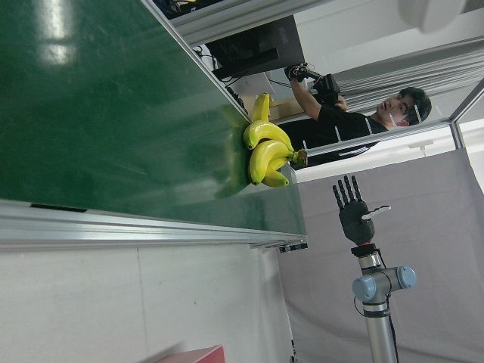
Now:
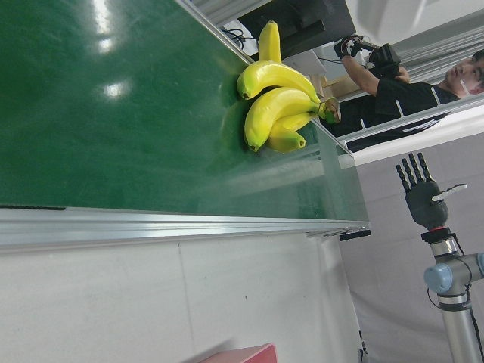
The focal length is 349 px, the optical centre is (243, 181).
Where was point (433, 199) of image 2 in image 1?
[363, 217]
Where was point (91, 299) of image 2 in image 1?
[57, 299]
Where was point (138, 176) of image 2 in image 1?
[138, 185]
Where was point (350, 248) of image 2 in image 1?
[287, 260]
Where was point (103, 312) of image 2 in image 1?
[68, 313]
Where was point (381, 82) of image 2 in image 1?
[323, 108]
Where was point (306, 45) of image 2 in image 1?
[260, 69]
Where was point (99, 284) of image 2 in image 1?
[65, 285]
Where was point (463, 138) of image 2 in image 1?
[389, 165]
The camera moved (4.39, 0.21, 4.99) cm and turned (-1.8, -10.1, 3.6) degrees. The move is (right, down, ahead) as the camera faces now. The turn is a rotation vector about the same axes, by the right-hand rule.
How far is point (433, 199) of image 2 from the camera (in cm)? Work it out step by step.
In image 1: (363, 217)
Lens distortion: small
Without the rotation = (363, 217) rotated by (1.8, 10.1, -3.6) degrees = (439, 198)
Parallax in x = 439 - 433 = 6 px, too small to triangulate
Depth ≈ 114.2 cm
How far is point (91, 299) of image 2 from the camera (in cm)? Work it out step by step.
In image 1: (57, 299)
Lens distortion: small
Without the rotation = (57, 299) rotated by (1.8, 10.1, -3.6) degrees = (138, 288)
Parallax in x = 138 - 91 = 47 px
Pixels from centre = 138 - 243 = -105 px
Depth = (focal length * move right - pixels from centre * move ahead) / parallax = (349 * 4.39 - (-105) * 4.99) / 47 = (1532.11 - (-523.95)) / 47 = 2056.06 / 47 = 43.7 cm
